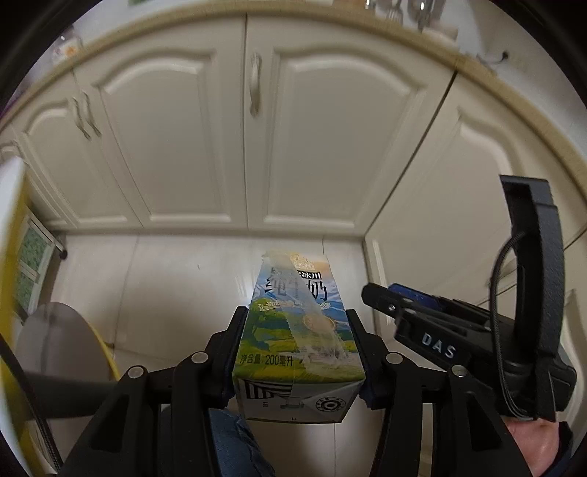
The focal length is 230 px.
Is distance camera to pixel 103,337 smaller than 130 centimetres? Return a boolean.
true
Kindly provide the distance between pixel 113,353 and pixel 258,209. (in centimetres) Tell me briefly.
A straight line from pixel 113,353 to pixel 258,209 would be 78.8 centimetres long.
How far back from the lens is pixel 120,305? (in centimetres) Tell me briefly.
In camera coordinates, pixel 120,305 has a depth of 75.3 centimetres.
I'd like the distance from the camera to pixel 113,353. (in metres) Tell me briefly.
The camera sees pixel 113,353 at a depth of 0.666 metres.
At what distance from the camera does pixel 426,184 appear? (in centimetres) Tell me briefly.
From where the picture was taken, pixel 426,184 is about 56.1 centimetres away.
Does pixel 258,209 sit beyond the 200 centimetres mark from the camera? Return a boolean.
false
